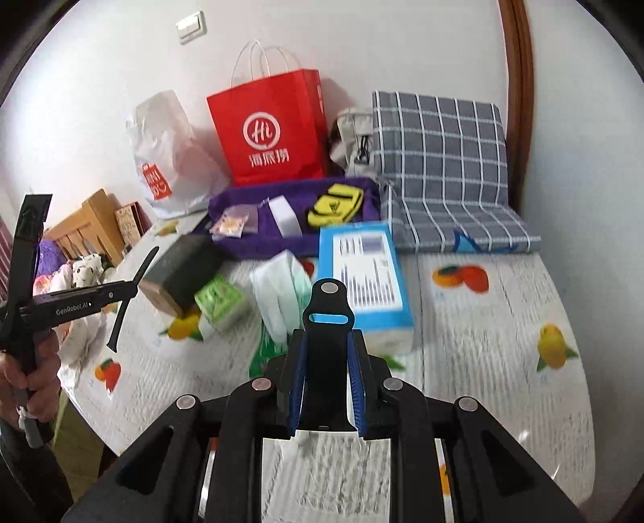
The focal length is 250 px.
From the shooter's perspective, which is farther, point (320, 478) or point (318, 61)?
point (318, 61)

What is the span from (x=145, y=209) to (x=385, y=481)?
3.589 ft

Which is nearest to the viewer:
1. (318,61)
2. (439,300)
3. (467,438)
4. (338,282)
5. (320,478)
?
(467,438)

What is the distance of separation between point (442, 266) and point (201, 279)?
354 mm

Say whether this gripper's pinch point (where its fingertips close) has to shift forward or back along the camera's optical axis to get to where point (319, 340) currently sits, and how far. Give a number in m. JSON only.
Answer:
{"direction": "back", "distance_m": 0.018}

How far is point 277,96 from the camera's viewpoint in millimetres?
393

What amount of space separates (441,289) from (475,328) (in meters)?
0.07

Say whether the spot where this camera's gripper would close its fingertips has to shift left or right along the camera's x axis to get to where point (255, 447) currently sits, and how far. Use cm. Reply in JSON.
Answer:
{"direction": "left", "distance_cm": 1.9}

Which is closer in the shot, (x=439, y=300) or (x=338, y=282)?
(x=338, y=282)

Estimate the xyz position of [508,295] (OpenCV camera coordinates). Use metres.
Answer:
(0.241, 0.028, 0.265)

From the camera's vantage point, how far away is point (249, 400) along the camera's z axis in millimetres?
66

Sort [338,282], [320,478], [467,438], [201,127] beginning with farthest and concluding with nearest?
[201,127], [320,478], [338,282], [467,438]

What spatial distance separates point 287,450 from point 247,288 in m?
0.23

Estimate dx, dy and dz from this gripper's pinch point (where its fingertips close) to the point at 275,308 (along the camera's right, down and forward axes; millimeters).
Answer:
(-55, -1, 121)

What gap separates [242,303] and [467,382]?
272mm

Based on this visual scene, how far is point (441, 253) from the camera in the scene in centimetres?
33.8

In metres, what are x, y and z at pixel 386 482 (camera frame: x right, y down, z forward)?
(0.050, 0.179, 0.152)

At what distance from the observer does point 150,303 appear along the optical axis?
1.146 ft

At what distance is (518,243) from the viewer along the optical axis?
0.30 m

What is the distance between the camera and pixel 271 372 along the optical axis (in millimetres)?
86

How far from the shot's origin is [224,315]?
281 mm

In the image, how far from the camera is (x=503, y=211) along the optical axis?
357mm

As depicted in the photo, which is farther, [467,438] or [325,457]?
[325,457]

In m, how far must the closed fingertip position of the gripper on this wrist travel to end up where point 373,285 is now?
0.12

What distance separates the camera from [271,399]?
0.07 meters

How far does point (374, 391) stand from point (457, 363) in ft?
0.65

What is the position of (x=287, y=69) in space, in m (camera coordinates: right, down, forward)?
(-0.096, -0.487, 0.438)
